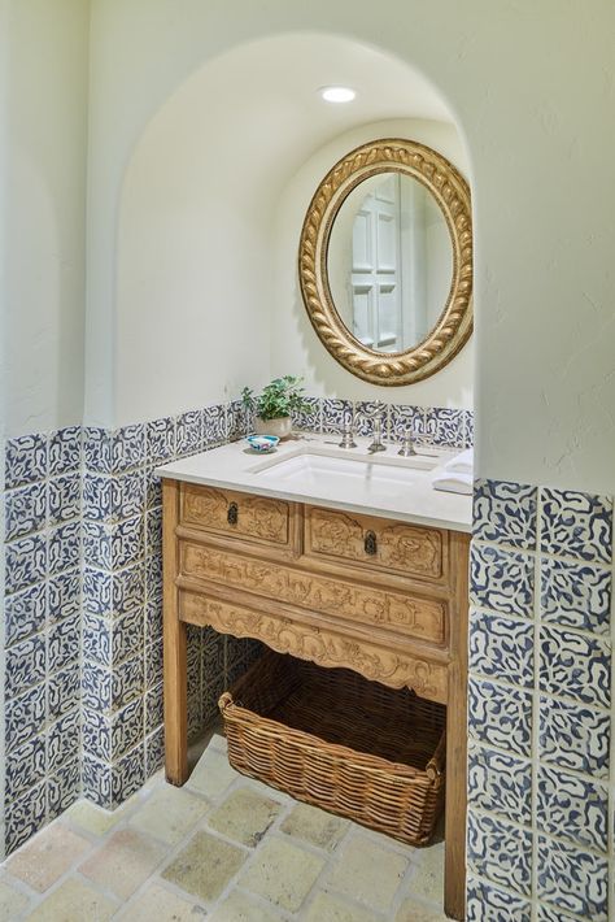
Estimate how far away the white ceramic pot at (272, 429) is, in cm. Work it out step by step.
Endpoints: (254, 429), (292, 428)
Real span ≈ 12.9 cm
Span in pixels = √((292 - 254)² + (429 - 428)²) = 38 px
Focal length ≈ 640 px
Distance from the camera = focal length × real span / span in pixels = 640 × 12.9 / 38 = 217.3 cm
